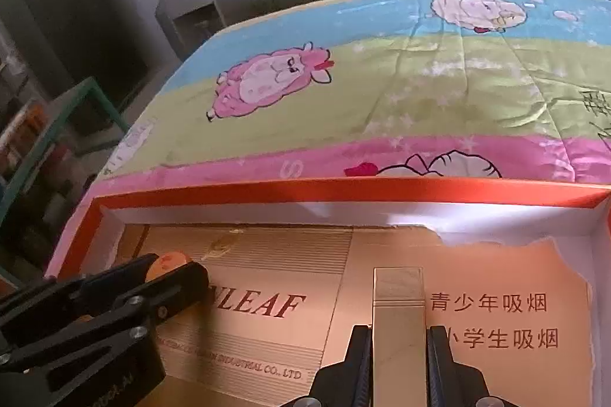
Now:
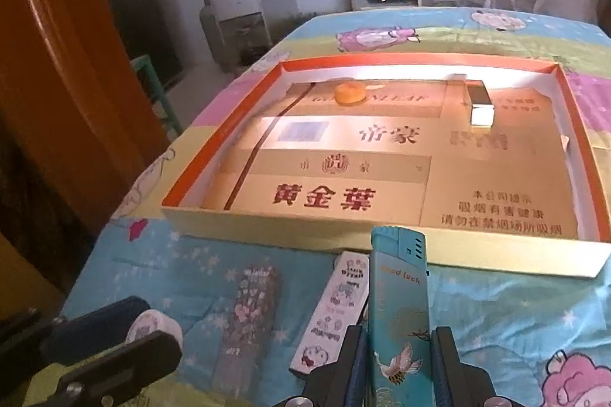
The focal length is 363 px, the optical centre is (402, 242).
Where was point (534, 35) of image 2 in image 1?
[542, 38]
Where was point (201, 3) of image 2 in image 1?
[155, 0]
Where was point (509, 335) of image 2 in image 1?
out of view
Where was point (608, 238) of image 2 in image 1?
out of view
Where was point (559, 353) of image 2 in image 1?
out of view
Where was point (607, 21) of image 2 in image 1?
out of view
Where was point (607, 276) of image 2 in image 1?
out of view
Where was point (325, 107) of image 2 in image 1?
hidden
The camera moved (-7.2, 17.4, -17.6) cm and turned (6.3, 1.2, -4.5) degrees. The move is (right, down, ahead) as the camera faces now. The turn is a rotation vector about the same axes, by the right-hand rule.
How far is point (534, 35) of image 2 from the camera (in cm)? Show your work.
Match in image 1: (542, 38)
Lens distortion: too large to triangulate
Depth ≈ 43.9 cm
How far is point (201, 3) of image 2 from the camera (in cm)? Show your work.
Match in image 1: (155, 0)
Lens distortion: too large to triangulate
Depth ≈ 186.6 cm
